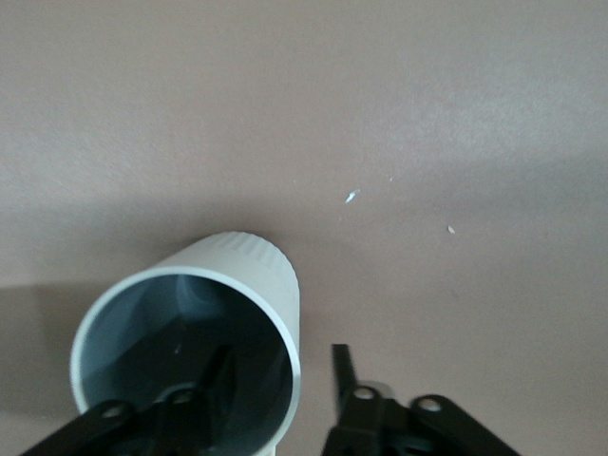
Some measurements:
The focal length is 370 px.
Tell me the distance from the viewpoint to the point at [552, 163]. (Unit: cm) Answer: 20.9cm.
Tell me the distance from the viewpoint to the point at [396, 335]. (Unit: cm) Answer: 22.6cm.
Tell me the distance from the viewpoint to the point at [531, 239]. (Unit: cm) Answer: 21.6cm.
